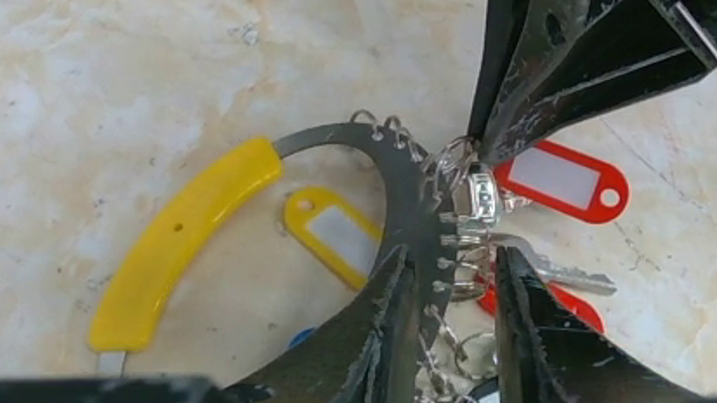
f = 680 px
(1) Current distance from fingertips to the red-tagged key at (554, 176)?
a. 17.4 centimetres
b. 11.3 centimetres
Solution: b. 11.3 centimetres
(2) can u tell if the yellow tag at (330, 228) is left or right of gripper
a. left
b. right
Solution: a. left
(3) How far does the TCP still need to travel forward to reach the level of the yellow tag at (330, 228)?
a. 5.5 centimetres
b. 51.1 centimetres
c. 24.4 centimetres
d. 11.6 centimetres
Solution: a. 5.5 centimetres
